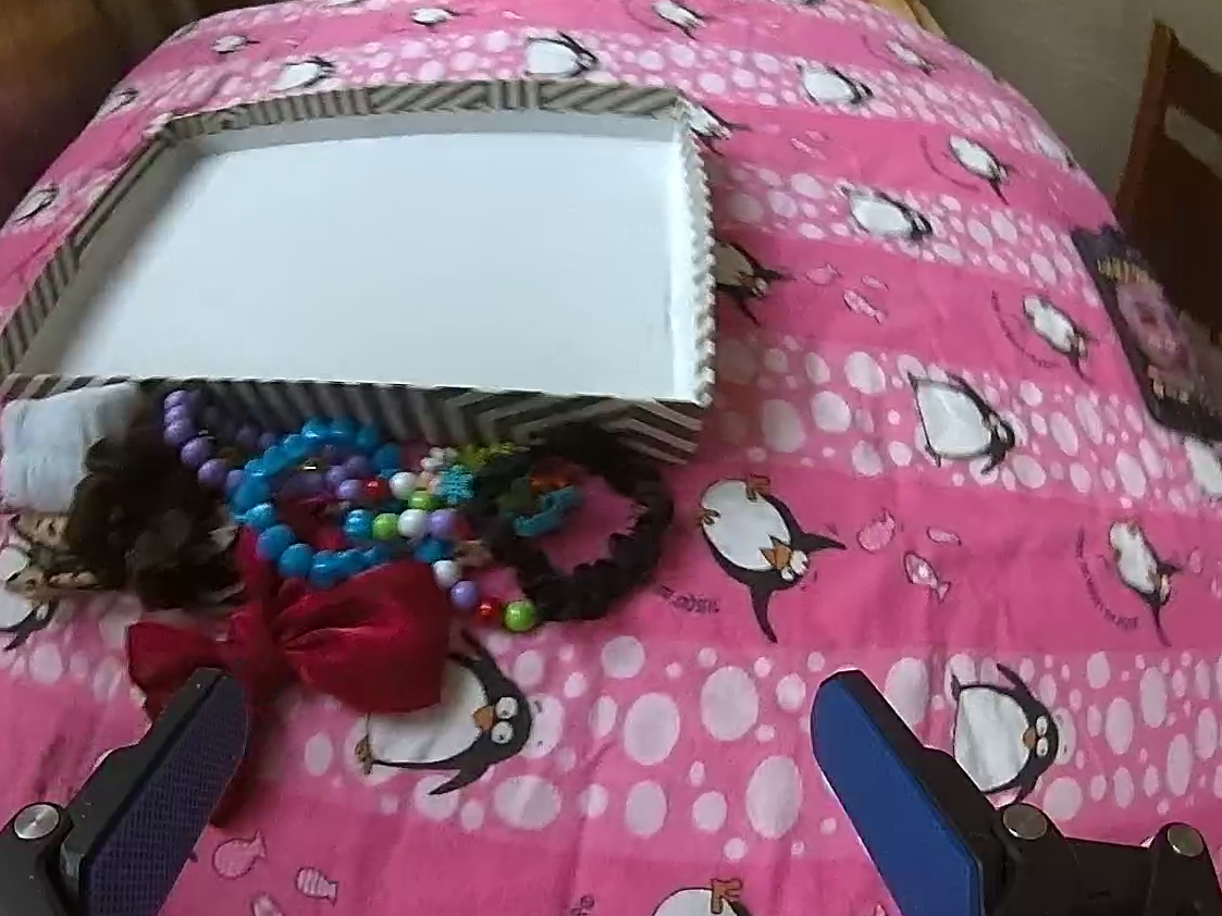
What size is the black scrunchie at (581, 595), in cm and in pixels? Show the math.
Actual size ≈ 5.7 cm
Edges: (525, 449), (636, 589)
Size in pixels = √((636 − 525)² + (589 − 449)²) = 179 px
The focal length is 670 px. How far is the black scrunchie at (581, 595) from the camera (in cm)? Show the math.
Depth = focal length × actual size / size in pixels = 670 × 5.7 / 179 = 21.3 cm
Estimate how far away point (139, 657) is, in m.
0.185
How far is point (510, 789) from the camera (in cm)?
18.3
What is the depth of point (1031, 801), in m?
0.160
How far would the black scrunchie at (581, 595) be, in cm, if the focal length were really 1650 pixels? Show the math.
Depth = focal length × actual size / size in pixels = 1650 × 5.7 / 179 = 52.5 cm
